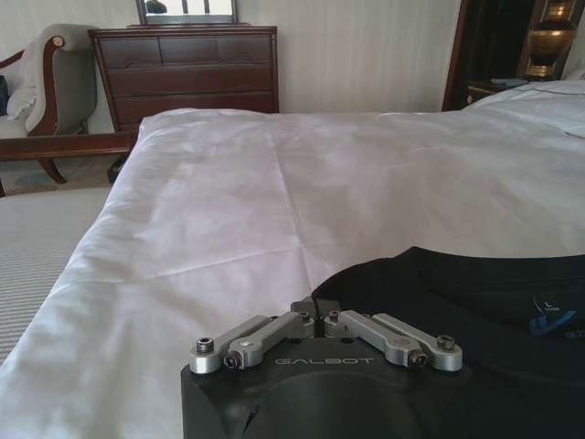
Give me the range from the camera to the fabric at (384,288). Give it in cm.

About 32.8 cm

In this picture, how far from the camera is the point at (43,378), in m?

About 0.290 m

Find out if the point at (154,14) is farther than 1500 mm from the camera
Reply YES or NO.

YES

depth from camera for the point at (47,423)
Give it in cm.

About 25.2 cm

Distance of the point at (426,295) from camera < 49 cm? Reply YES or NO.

YES

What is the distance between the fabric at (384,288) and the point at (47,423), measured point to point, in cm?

About 28.0 cm

